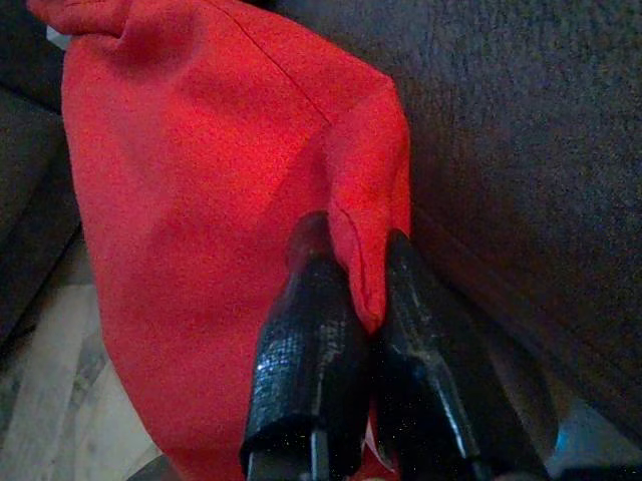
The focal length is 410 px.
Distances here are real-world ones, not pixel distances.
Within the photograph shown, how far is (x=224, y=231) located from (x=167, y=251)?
0.02m

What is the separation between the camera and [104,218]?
14.7 centimetres

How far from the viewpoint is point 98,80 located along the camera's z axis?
17.4 cm

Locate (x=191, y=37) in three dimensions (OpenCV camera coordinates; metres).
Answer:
(-0.043, -0.065, 0.132)

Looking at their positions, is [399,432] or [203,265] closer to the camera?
[399,432]

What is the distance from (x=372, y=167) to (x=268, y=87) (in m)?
0.05

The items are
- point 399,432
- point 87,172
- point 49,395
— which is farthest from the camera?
point 49,395

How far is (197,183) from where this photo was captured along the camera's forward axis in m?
0.12

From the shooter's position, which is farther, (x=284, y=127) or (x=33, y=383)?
(x=33, y=383)

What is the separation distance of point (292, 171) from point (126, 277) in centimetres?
6.4

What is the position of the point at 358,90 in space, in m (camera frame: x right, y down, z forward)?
(0.010, -0.039, 0.108)

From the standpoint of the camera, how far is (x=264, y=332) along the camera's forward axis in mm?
61

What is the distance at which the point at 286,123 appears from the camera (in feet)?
0.37

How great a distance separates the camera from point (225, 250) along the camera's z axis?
0.11 metres

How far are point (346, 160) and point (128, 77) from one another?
4.54 inches

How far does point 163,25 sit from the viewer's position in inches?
5.57

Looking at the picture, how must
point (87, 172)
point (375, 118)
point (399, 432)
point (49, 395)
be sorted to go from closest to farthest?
point (399, 432) → point (375, 118) → point (87, 172) → point (49, 395)

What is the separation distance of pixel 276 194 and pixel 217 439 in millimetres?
67

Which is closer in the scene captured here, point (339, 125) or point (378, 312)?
point (378, 312)

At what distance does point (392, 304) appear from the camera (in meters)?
0.06

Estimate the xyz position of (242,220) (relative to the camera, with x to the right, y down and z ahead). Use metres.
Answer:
(-0.022, -0.004, 0.111)

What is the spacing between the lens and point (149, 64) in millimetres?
146

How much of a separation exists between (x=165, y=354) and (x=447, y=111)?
0.11 meters
